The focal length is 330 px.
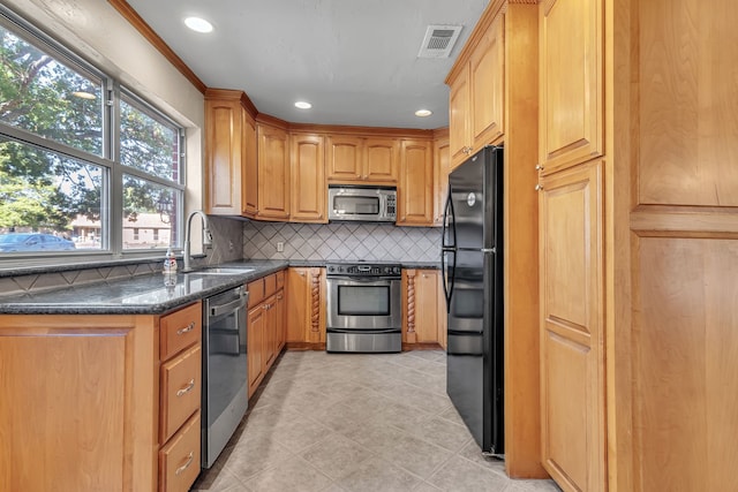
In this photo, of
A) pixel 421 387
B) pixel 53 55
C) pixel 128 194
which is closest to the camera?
pixel 53 55

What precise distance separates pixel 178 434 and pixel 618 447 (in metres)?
1.62

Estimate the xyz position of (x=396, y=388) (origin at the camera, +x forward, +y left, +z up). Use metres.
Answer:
(2.59, -0.21, -1.13)

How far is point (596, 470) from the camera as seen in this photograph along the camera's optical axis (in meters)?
1.17

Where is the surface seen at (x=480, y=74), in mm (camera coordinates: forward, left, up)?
(1952, -660, 1019)

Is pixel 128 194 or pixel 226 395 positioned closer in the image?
pixel 226 395

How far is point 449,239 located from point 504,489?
1400 millimetres

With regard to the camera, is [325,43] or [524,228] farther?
[325,43]

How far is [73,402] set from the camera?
113 cm

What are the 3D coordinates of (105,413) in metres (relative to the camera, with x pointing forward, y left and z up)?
(1.14, 0.91, -0.58)

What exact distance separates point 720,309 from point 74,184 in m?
2.78

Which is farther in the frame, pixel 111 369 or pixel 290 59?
pixel 290 59

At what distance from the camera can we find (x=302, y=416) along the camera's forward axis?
2143 millimetres

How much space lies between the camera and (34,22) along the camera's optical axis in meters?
1.41

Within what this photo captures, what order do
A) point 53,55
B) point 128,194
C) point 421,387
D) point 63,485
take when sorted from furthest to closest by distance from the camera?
point 421,387 → point 128,194 → point 53,55 → point 63,485

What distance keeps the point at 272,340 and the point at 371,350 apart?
1043 millimetres

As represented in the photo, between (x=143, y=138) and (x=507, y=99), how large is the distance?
233cm

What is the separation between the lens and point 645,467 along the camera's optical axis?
1124 millimetres

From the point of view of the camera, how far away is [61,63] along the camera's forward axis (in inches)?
62.7

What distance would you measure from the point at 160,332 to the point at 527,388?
164cm

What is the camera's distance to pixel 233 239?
11.7 feet

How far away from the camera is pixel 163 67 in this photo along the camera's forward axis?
2.20 metres

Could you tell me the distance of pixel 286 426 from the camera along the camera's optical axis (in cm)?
202
